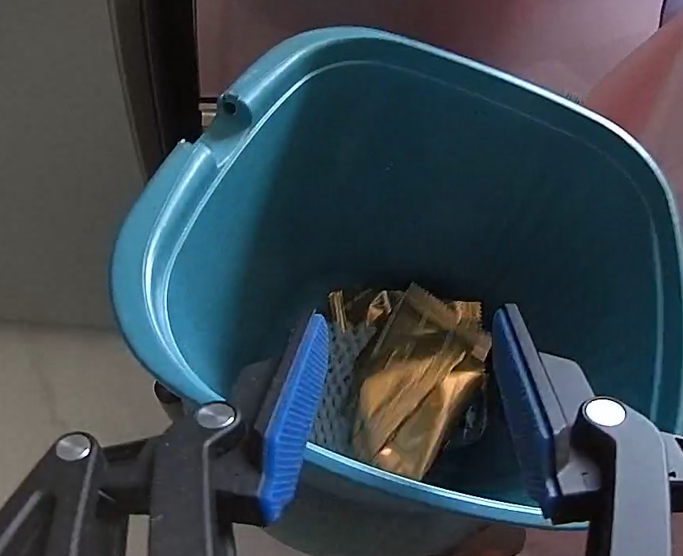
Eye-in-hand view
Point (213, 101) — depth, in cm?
~50.8 cm.
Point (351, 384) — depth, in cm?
~29.7 cm.
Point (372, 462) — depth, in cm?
~27.7 cm.
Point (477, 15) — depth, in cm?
~42.4 cm.
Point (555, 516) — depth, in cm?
~6.8 cm.
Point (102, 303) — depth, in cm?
~66.7 cm.
